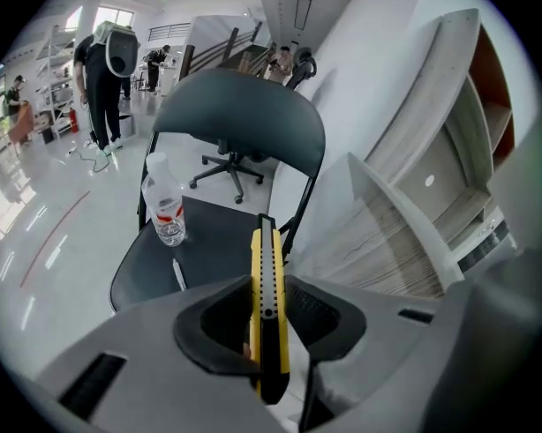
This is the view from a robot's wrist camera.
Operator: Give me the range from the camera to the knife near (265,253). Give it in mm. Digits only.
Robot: 113
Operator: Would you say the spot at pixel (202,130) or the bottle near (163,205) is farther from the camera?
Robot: spot at pixel (202,130)
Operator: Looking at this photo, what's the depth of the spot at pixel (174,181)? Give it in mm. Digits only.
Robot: 186
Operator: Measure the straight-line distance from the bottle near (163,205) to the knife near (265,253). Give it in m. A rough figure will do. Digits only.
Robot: 0.20
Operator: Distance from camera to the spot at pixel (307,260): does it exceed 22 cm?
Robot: yes
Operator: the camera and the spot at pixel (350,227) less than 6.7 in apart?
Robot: no
